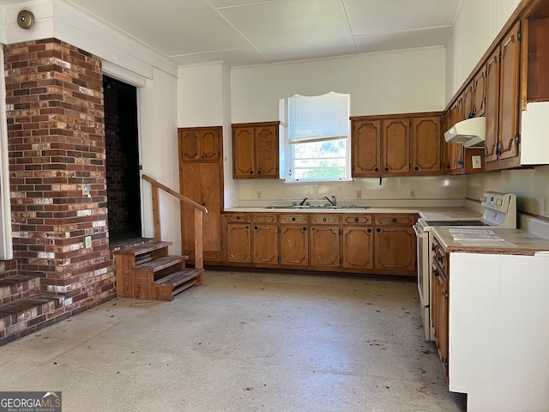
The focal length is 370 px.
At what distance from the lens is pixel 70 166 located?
11.5ft

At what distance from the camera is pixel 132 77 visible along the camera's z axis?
4.46 meters

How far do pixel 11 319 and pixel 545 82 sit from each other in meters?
3.95

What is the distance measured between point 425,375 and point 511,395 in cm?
53

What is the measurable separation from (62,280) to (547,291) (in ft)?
12.2

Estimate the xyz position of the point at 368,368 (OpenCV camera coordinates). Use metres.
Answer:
(0.63, 1.08, 2.47)

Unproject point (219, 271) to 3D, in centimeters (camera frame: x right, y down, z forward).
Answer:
(-79, 94, 530)

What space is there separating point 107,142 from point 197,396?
4.93 meters

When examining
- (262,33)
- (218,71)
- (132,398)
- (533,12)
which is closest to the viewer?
(533,12)

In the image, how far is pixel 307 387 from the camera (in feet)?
7.38

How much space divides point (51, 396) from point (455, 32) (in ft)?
15.7

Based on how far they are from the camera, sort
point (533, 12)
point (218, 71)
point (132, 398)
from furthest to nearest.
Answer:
point (218, 71) → point (132, 398) → point (533, 12)

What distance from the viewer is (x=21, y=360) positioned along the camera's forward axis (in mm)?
2623

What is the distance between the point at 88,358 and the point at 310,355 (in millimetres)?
1580

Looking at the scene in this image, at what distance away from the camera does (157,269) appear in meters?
4.06

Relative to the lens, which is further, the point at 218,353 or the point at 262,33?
the point at 262,33

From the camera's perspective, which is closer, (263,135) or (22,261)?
(22,261)

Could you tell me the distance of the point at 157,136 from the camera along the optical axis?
491cm

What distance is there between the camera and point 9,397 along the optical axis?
7.18 ft

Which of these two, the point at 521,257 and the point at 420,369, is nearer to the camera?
the point at 521,257

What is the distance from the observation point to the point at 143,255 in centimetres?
438

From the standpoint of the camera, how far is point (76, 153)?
11.7ft

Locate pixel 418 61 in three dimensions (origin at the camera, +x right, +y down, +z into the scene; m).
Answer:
(1.86, -1.87, 4.79)
